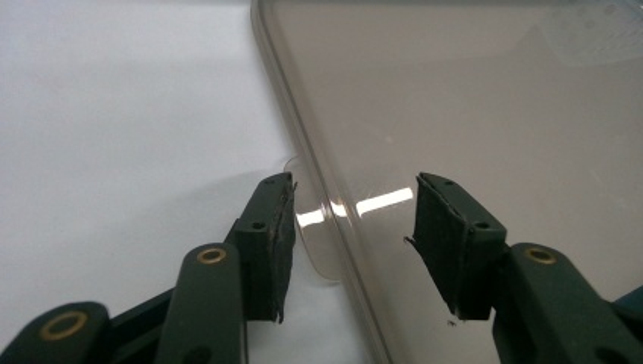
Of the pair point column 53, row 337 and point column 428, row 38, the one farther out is point column 428, row 38.
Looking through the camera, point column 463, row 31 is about nineteen centimetres away.
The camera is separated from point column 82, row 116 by eleven centimetres.
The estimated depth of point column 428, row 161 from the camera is fourteen centimetres.
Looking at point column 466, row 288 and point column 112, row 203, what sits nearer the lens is point column 466, row 288.
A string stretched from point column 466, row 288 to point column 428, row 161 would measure eight centimetres.
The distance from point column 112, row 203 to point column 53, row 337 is six centimetres.
